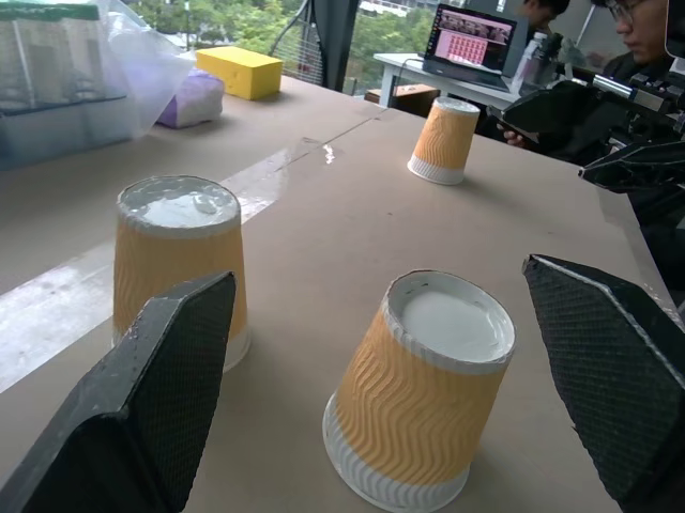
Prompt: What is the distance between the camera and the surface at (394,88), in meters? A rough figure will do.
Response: 1.46 meters

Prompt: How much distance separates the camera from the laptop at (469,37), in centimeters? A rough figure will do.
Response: 133 centimeters

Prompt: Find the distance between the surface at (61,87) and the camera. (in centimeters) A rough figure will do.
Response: 37 centimeters

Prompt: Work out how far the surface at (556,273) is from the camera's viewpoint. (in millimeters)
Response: 88 millimeters

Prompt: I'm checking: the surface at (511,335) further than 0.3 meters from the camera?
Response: no

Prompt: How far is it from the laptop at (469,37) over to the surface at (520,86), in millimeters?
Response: 226 millimeters

